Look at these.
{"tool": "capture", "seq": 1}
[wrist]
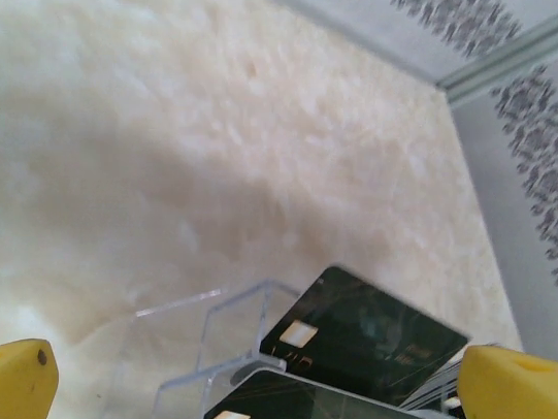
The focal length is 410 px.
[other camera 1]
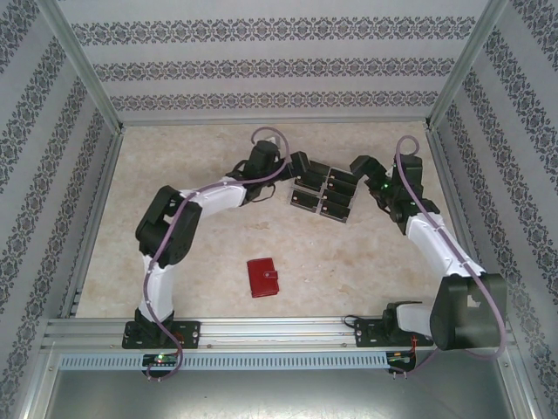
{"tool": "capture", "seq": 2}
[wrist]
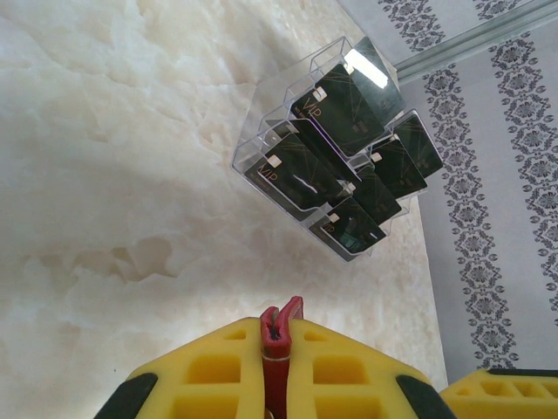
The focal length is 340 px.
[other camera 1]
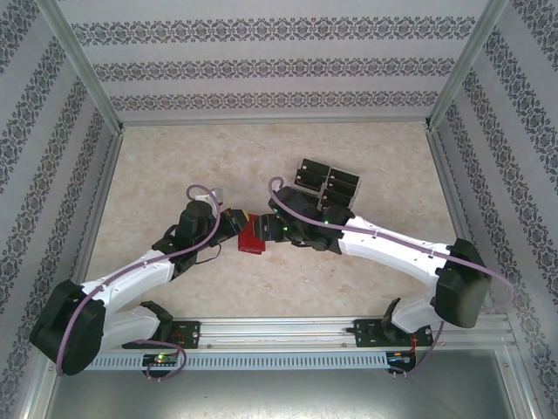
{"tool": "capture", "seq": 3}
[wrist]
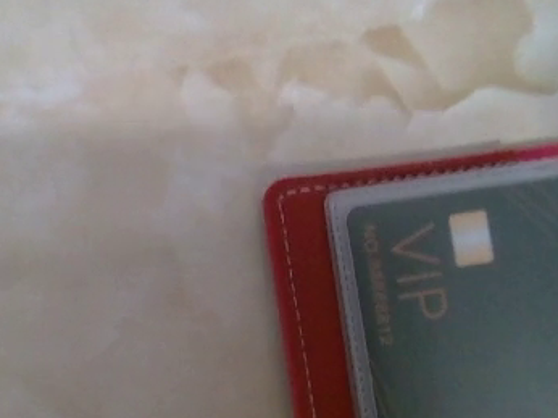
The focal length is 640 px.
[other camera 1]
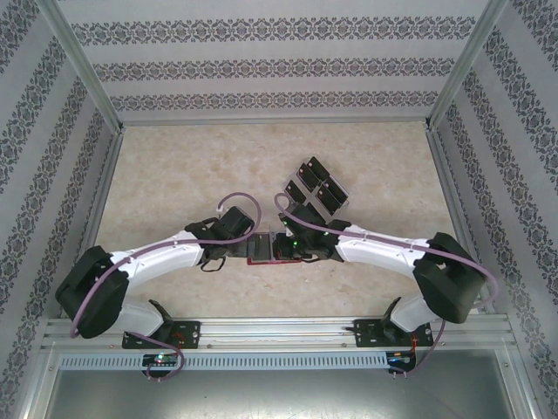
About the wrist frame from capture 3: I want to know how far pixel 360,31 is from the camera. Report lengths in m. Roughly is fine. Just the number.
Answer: 0.15
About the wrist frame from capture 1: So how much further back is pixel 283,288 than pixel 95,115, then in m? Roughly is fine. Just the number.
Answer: 0.05
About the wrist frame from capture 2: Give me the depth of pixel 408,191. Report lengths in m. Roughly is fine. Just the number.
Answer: 0.38
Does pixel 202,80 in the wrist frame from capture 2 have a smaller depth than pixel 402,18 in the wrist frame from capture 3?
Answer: No
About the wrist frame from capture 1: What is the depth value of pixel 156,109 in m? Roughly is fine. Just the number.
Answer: 0.23
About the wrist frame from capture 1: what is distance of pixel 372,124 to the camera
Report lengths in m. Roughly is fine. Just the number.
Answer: 0.40
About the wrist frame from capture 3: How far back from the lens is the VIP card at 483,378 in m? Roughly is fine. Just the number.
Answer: 0.15
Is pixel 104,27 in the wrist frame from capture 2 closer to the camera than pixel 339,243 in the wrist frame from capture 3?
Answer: No
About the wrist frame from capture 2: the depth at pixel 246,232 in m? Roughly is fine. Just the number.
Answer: 0.28
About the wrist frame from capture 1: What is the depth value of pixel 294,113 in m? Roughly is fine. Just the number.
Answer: 0.32
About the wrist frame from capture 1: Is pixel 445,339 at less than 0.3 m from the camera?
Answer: Yes
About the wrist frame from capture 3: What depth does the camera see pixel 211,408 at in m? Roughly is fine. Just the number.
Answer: 0.13
